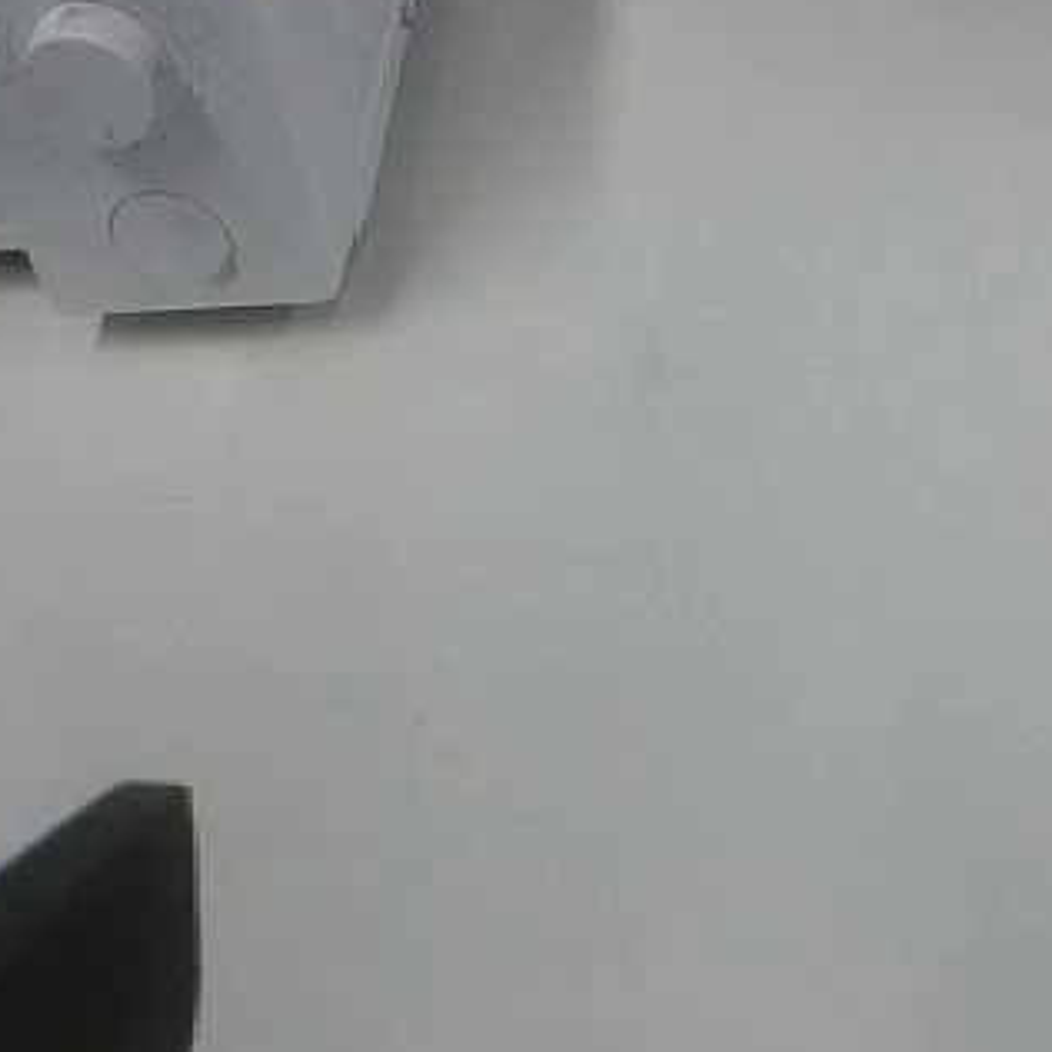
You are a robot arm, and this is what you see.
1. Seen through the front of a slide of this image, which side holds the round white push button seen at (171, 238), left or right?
left
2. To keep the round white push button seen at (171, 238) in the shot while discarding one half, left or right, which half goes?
right
